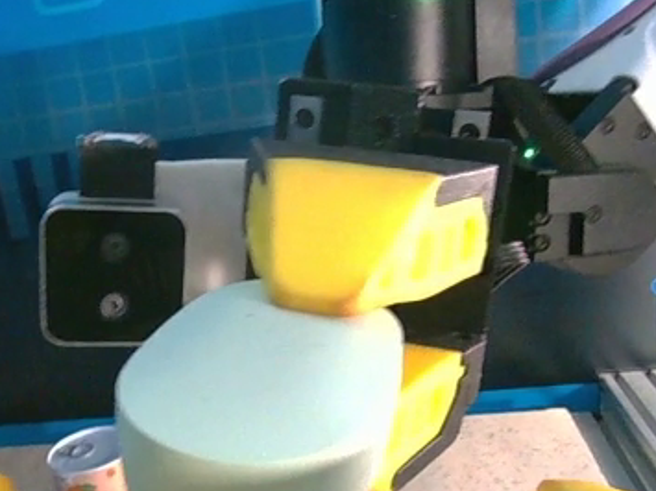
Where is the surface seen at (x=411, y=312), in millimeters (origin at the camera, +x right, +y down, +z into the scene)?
(22, 18, 198)

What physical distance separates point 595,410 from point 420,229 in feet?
2.169

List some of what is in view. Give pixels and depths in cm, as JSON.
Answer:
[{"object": "case", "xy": [252, 442], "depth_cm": 9.6}]

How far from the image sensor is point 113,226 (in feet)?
0.670

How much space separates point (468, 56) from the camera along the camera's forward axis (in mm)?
264

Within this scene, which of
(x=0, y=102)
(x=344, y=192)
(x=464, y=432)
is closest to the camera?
(x=344, y=192)

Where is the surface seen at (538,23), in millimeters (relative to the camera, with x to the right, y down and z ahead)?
(191, -203, 678)

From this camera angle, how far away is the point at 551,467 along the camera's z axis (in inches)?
23.60

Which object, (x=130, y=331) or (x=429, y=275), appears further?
(x=130, y=331)

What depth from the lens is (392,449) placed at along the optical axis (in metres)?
0.155

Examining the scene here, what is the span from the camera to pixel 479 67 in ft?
0.899

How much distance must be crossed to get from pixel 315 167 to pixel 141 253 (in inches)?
3.53

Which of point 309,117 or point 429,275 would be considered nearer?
point 429,275

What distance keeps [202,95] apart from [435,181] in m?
0.604

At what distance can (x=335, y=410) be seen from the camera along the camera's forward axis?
0.338 ft

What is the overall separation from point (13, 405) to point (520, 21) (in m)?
0.686

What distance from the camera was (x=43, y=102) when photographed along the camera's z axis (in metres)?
0.717

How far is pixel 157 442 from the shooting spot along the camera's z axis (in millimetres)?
94
